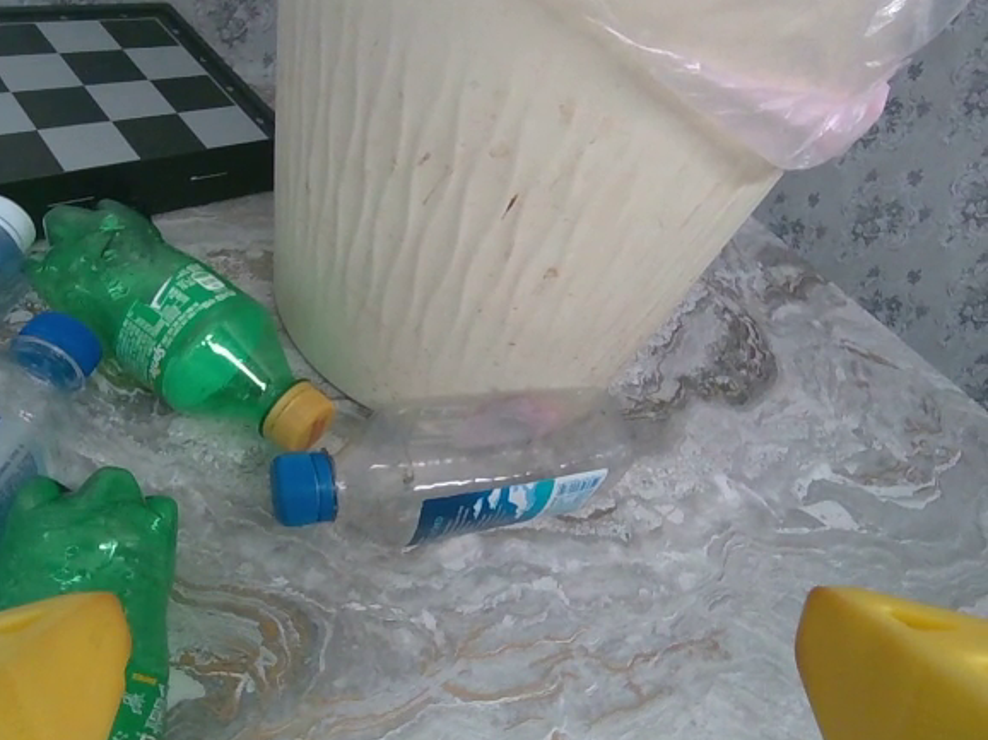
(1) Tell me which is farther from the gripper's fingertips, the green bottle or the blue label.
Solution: green bottle
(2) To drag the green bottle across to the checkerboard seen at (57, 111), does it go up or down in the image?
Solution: up
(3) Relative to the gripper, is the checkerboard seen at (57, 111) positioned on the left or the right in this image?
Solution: left
